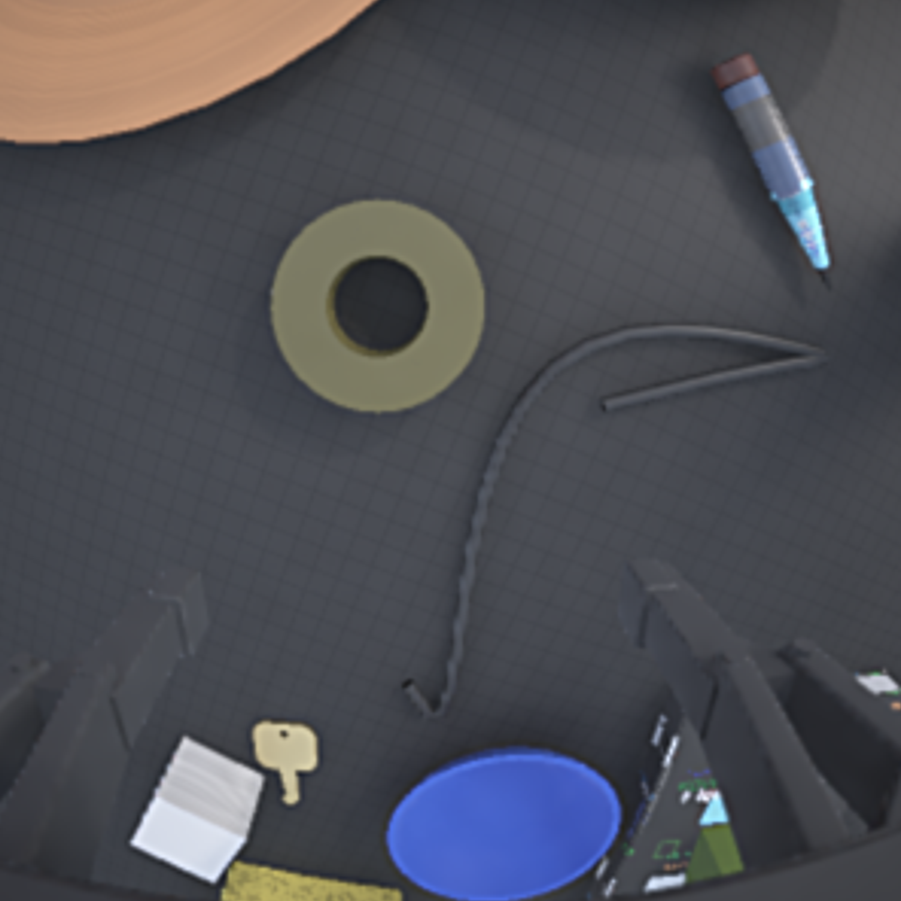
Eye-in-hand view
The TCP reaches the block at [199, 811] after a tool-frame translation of 0.086 meters to the left, 0.138 meters down and 0.053 meters forward.
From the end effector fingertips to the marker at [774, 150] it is 0.190 meters.
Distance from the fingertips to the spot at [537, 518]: 0.103 meters.
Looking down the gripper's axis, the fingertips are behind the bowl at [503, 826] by 0.082 meters.
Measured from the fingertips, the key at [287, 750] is 0.164 meters away.
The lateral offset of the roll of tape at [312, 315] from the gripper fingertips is 0.031 meters to the left.
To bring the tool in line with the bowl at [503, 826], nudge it right.
